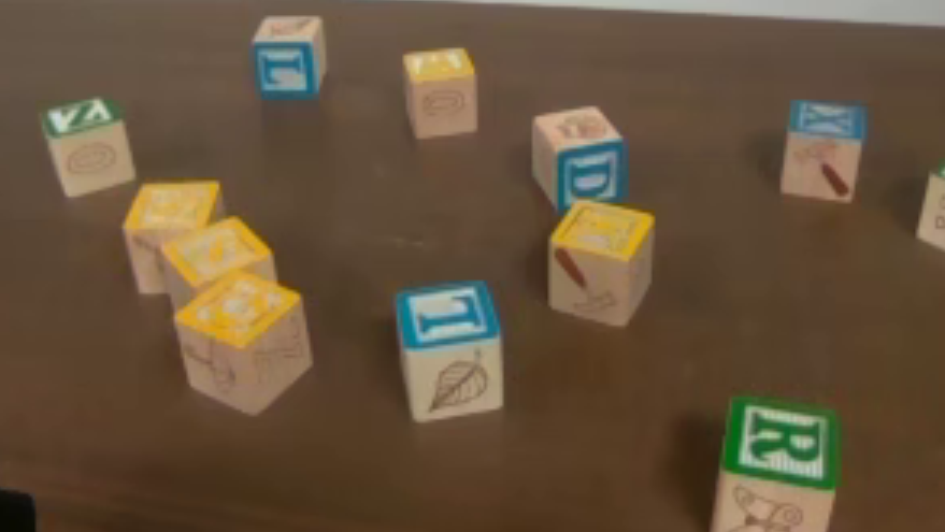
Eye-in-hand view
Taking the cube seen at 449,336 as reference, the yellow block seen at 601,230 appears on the right side in the photo.
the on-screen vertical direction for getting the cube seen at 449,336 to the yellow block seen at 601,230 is up
